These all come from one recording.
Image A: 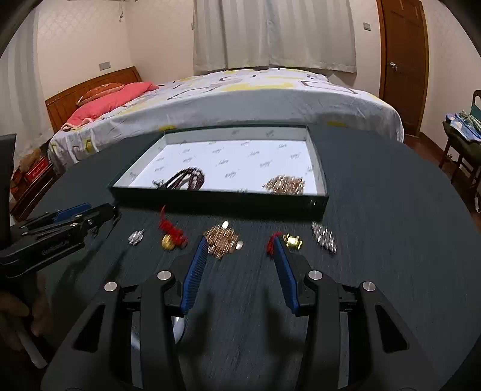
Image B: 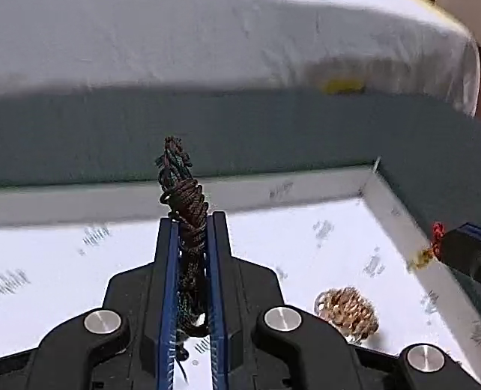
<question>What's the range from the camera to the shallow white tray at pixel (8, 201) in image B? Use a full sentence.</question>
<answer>By my estimate, the shallow white tray at pixel (8, 201) in image B is 0.24 metres from the camera.</answer>
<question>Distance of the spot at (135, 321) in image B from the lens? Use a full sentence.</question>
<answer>Relative to the camera, the spot at (135, 321) in image B sits at a depth of 0.09 metres.</answer>
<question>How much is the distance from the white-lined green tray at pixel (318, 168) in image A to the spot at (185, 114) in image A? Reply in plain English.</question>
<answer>Straight-line distance, the white-lined green tray at pixel (318, 168) in image A to the spot at (185, 114) in image A: 0.51 metres.</answer>
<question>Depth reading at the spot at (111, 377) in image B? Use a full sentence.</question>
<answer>The spot at (111, 377) in image B lies at roughly 0.07 metres from the camera.</answer>
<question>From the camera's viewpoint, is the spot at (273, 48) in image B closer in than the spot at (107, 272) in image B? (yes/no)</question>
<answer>no</answer>
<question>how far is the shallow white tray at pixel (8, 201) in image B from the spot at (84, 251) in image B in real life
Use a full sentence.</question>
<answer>The actual distance between the spot at (84, 251) in image B and the shallow white tray at pixel (8, 201) in image B is close to 0.05 metres.</answer>
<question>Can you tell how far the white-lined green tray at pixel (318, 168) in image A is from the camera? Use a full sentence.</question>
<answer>The camera sees the white-lined green tray at pixel (318, 168) in image A at a depth of 0.24 metres.</answer>
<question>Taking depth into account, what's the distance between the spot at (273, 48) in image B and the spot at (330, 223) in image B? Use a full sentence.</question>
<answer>Between the spot at (273, 48) in image B and the spot at (330, 223) in image B, the distance is 0.24 metres.</answer>
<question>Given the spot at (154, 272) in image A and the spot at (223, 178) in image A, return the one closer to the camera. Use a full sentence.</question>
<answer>When the spot at (154, 272) in image A and the spot at (223, 178) in image A are compared by distance to the camera, the closer is the spot at (154, 272) in image A.</answer>
